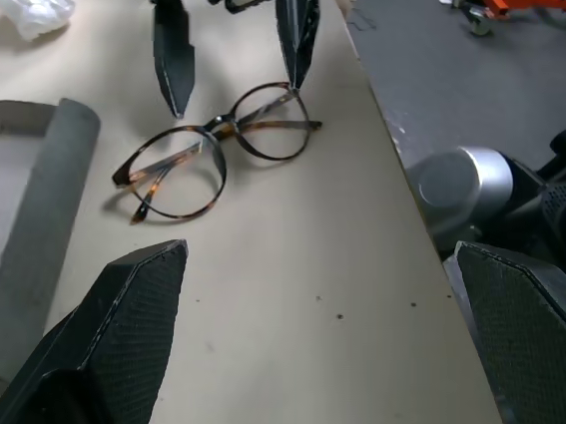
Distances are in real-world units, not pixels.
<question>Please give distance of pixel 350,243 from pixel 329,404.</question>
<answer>~8 centimetres</answer>
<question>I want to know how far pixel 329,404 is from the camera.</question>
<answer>~16 centimetres</answer>
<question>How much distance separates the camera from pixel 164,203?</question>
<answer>~22 centimetres</answer>
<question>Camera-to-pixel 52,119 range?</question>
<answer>~21 centimetres</answer>
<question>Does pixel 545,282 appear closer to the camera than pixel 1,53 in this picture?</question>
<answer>Yes</answer>
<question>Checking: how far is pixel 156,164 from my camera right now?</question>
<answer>~23 centimetres</answer>
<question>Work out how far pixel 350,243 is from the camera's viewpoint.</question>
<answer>~21 centimetres</answer>
